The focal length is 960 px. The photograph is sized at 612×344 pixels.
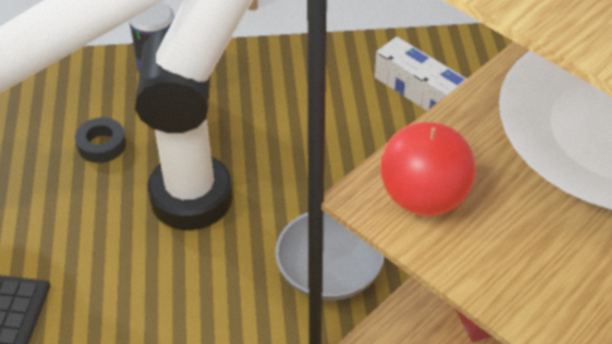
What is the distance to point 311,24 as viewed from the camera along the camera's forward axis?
62.4cm

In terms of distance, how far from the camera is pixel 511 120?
80.0 centimetres

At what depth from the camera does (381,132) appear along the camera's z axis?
46.62 inches

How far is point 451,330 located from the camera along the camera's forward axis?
38.82 inches

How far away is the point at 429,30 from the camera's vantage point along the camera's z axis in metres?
1.312

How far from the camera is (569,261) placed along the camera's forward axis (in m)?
0.724

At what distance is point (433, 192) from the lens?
0.710m

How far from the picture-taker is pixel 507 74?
834mm

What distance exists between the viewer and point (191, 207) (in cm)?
106.2
